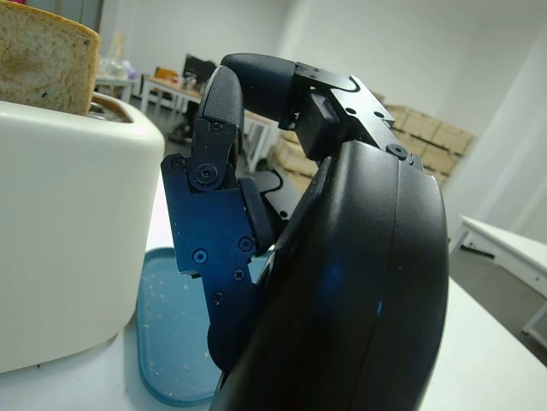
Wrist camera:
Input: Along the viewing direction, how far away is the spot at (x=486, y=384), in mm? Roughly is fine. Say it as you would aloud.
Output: Three hundred eleven millimetres
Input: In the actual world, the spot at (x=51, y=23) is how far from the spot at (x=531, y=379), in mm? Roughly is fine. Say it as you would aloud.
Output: Six hundred twenty millimetres
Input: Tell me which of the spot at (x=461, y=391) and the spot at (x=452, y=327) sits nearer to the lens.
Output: The spot at (x=461, y=391)
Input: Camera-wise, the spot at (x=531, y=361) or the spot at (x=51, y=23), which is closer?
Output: The spot at (x=51, y=23)
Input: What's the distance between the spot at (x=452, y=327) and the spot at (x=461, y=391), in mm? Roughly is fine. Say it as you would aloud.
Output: One hundred twenty-two millimetres
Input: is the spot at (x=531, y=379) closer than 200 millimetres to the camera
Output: No
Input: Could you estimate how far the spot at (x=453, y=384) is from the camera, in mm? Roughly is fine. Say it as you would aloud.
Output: Two hundred ninety-six millimetres
